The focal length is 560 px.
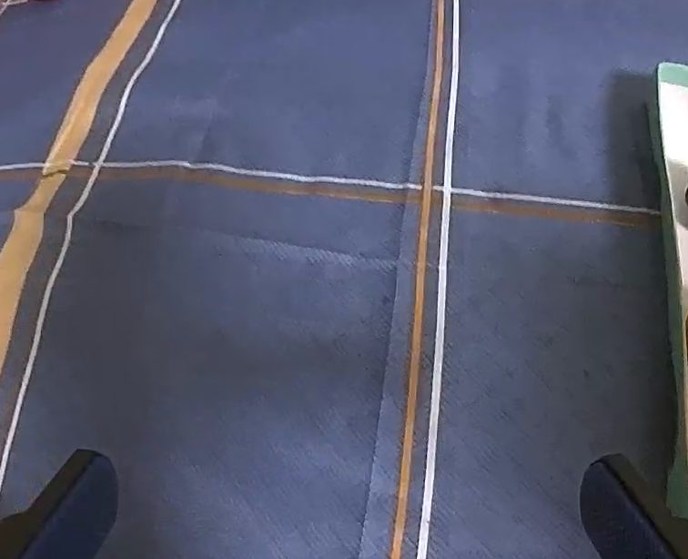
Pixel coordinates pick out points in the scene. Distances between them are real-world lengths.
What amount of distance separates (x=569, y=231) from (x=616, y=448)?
100 millimetres

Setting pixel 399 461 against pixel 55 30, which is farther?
pixel 55 30

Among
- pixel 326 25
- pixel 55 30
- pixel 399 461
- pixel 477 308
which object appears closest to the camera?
pixel 399 461

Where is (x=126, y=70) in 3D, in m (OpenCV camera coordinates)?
(-0.144, -0.139, 0.333)

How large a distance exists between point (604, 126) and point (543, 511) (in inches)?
7.71

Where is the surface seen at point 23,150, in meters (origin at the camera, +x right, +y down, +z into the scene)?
(-0.210, -0.085, 0.316)

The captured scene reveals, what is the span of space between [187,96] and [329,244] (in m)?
0.141

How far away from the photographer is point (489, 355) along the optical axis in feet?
0.721

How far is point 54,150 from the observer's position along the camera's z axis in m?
0.310

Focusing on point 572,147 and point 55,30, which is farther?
point 55,30

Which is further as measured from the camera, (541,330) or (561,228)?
(561,228)

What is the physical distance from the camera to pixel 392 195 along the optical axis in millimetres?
262

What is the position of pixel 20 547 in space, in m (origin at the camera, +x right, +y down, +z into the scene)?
(-0.050, 0.041, 0.068)

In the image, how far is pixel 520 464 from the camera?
198 millimetres

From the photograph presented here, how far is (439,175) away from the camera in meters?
0.264

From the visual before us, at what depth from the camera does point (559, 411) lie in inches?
8.08

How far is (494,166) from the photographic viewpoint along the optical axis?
26.2 cm

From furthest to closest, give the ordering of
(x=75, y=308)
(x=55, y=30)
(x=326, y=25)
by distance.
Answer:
(x=55, y=30) → (x=326, y=25) → (x=75, y=308)

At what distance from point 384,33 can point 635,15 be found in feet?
0.554

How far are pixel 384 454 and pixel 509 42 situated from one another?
0.241m

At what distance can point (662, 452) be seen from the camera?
0.623ft

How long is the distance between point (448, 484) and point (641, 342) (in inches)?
4.01

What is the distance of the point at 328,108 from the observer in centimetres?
29.2
